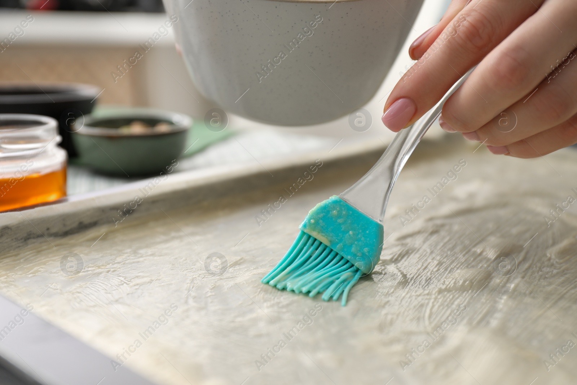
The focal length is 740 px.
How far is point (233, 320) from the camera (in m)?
0.281
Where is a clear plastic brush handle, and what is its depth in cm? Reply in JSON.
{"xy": [392, 164], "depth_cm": 31.9}
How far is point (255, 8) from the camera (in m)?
0.304
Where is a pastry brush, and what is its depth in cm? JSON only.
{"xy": [349, 223], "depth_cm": 31.7}
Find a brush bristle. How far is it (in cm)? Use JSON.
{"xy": [314, 270], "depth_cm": 31.4}
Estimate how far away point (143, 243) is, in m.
0.344
